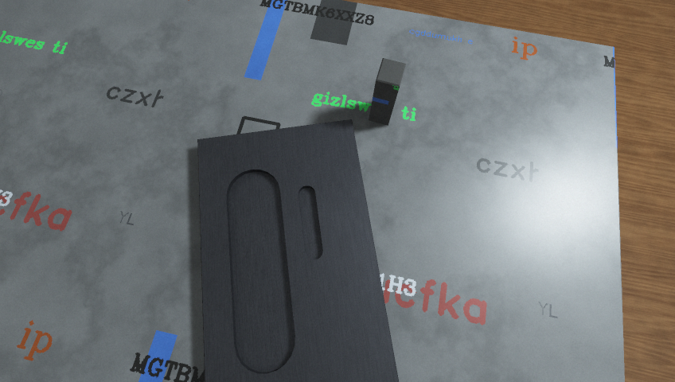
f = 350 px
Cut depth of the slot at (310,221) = 0.2 in
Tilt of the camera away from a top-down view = 18°
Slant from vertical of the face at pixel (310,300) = 90°
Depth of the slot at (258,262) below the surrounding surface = 0.2 in
